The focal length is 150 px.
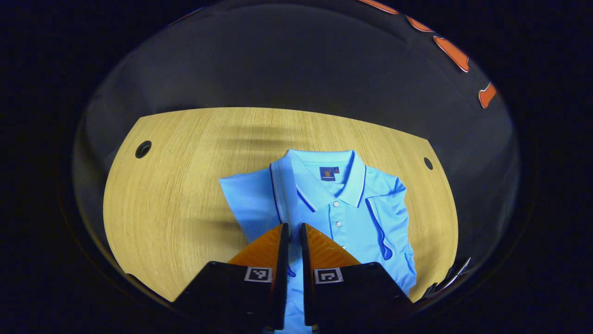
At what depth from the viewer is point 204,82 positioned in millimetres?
223

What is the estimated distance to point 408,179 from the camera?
31.5 cm

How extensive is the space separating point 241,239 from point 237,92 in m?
0.330

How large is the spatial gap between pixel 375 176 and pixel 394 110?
23.8 cm

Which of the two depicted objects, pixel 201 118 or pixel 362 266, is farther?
pixel 201 118

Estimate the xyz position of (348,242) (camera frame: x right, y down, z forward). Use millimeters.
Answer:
(85, 136, 206)

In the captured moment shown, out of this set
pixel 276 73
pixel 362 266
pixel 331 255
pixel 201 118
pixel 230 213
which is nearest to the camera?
pixel 362 266

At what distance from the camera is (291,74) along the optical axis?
239 millimetres

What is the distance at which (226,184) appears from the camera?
0.218 metres

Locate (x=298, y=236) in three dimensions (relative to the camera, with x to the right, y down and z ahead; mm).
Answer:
(2, 78, 139)

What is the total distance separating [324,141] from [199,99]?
33.1 cm

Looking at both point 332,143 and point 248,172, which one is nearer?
point 248,172

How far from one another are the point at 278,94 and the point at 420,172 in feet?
1.581

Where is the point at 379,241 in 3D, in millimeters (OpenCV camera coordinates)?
(154, 151, 212)

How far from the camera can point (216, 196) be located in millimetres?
210

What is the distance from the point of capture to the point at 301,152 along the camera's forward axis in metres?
0.277

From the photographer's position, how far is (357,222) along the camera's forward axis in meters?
0.227

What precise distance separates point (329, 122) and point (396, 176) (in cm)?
23.5

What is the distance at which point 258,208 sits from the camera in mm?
210

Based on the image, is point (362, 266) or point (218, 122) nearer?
point (362, 266)

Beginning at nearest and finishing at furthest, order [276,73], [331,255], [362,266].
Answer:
[362,266] → [331,255] → [276,73]

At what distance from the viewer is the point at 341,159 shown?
0.291 metres

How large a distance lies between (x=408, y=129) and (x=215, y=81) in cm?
60.7
